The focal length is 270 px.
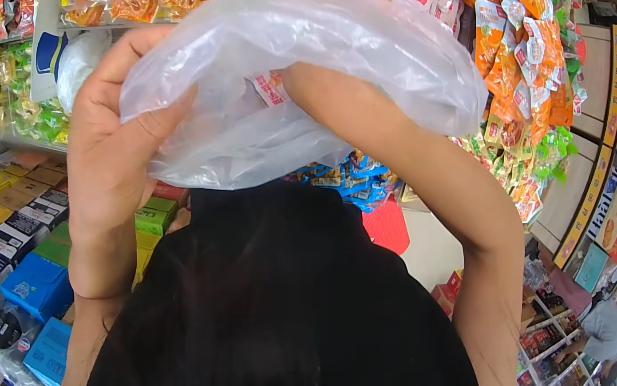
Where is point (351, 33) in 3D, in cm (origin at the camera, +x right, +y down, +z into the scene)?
(1.5, -5.0, 7.6)

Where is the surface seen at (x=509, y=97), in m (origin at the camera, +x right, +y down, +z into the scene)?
(0.310, -0.134, 0.309)

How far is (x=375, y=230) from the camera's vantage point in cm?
97.8

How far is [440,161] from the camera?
218 millimetres

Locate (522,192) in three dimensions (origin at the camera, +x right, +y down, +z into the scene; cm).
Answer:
(57.3, 1.2, 55.8)

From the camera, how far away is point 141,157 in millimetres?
103

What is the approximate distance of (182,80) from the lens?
8.8 centimetres

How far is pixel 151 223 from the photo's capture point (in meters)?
0.927

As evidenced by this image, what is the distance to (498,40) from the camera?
264mm

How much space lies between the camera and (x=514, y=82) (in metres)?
0.295

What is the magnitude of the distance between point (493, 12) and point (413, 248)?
2.930 feet

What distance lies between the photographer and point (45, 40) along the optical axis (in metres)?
0.209

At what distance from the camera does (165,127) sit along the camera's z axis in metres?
0.103
